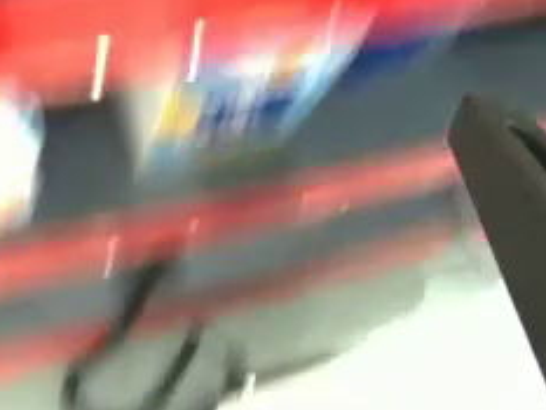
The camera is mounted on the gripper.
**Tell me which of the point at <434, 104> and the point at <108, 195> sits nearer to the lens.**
the point at <108, 195>

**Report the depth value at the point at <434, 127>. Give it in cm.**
74.7 centimeters

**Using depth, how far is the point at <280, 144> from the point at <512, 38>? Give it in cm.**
26.1 centimeters

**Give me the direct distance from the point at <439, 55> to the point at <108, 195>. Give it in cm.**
34.1 centimeters

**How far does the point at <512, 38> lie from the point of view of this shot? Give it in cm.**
79.3 centimeters

